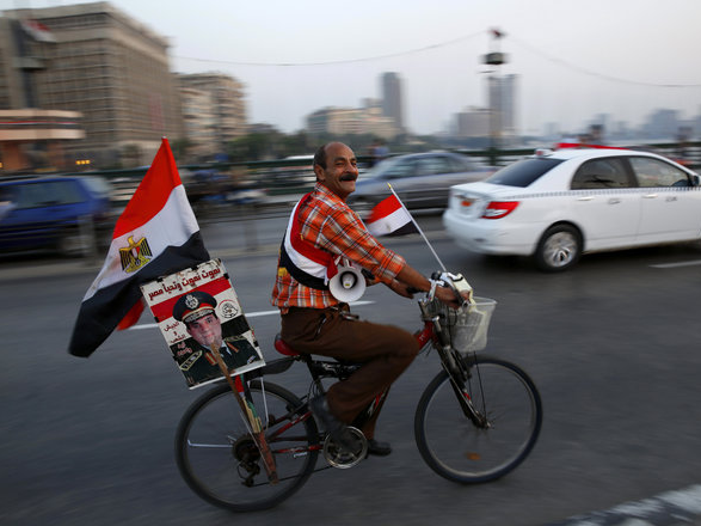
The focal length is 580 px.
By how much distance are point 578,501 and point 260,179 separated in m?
15.1

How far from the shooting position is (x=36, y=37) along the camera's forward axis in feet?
61.6

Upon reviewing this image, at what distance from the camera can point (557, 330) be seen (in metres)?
5.36

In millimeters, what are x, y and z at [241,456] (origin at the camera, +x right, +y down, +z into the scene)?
(-546, 971, 2916)

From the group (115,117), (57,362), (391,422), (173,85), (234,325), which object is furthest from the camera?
(115,117)

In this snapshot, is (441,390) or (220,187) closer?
(441,390)

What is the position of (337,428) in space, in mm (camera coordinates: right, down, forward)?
(-63, 803, 2801)

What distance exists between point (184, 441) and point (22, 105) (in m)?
27.2

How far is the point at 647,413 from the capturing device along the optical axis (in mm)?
3708

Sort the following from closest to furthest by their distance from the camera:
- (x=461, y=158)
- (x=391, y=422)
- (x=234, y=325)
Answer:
(x=234, y=325) < (x=391, y=422) < (x=461, y=158)

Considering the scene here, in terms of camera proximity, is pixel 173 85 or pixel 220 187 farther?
pixel 173 85

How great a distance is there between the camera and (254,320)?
606cm

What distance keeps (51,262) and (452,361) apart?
30.9 feet

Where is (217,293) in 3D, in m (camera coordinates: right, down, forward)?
(-0.61, 0.14, 2.69)

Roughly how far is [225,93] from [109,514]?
648 inches

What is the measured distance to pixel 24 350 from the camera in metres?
5.49

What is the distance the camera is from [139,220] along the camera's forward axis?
2.62 metres

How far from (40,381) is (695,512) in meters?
4.61

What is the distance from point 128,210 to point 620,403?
3.30 metres

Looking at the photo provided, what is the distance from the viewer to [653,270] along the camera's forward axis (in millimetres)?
7395

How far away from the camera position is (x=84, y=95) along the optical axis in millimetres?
76488

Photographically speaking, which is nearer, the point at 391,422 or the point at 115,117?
the point at 391,422

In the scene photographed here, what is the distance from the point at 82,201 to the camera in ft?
35.4
